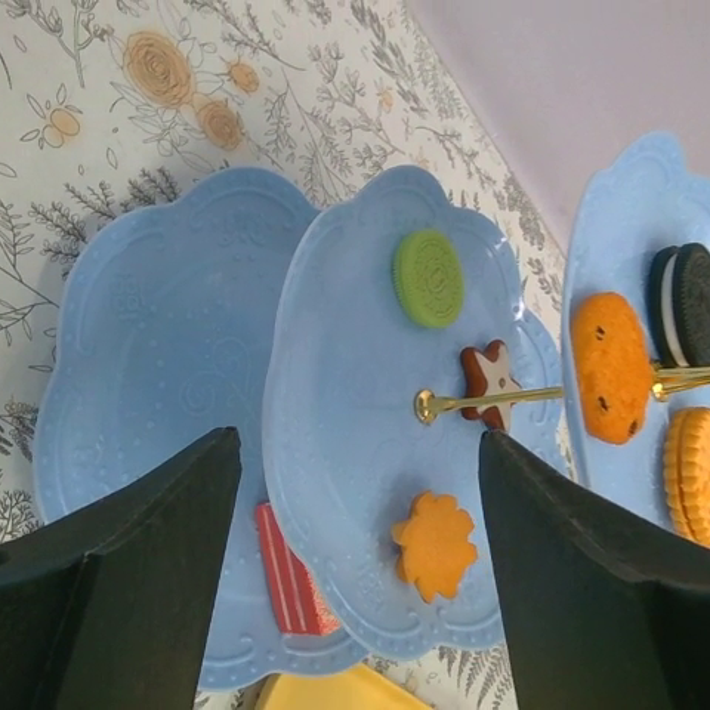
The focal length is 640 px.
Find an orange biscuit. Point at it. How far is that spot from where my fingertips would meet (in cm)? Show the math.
Where the fingertips would meet: at (360, 442), depth ≈ 14.9 cm
Orange biscuit: at (608, 336), depth ≈ 17.8 cm
Forward = object depth - fingertip depth = 17.8 - 14.9 = 2.9 cm
Right of the fingertips ≈ 6.9 cm
Down from the fingertips ≈ -2.6 cm
Total distance = √(forward² + right² + down²) = √(2.9² + 6.9² + (-2.6)²) = 7.9 cm
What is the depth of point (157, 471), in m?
0.114
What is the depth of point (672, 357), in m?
0.210
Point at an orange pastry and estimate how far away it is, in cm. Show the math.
Position in the image: (438, 550)
Edges: (428, 491), (441, 595)
Span in pixels = √((441 - 428)² + (595 - 491)²) = 105 px
Real span ≈ 4.1 cm
Distance = focal length · real span / span in pixels = 640 · 4.1 / 105 = 25.0 cm
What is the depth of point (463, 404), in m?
0.265
